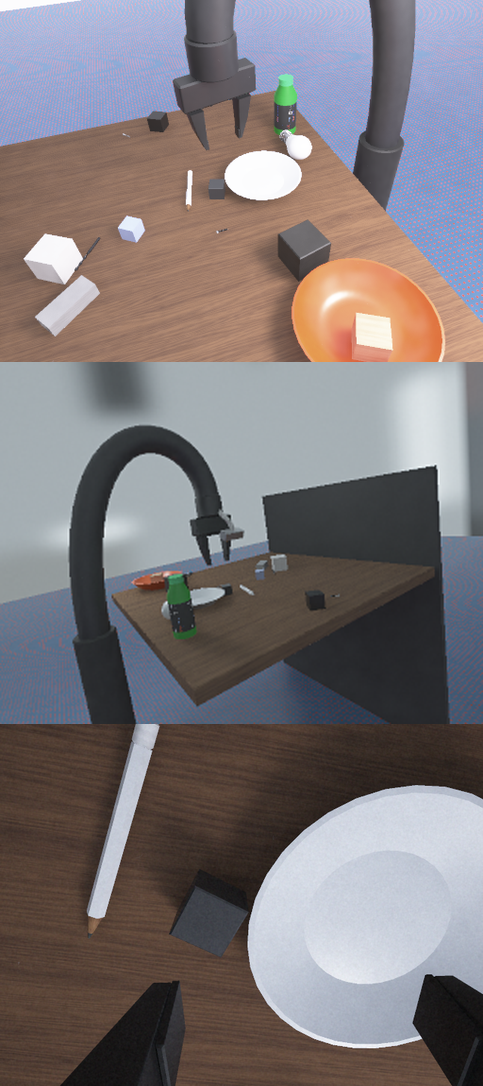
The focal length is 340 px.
sensor-to-plate at (371, 914) distance = 0.184 meters.
farther one between the block at (210, 914) and the spot at pixel (110, 1080) = The block at (210, 914).
the pencil at (121, 822) observed depth = 0.155 meters.
the spot at pixel (314, 883) camera depth = 0.174 meters.
the spot at pixel (412, 1037)-the spot at pixel (121, 748) closer to camera = The spot at pixel (121, 748).
the spot at pixel (156, 941)/the spot at pixel (325, 746) farther from lens = The spot at pixel (156, 941).
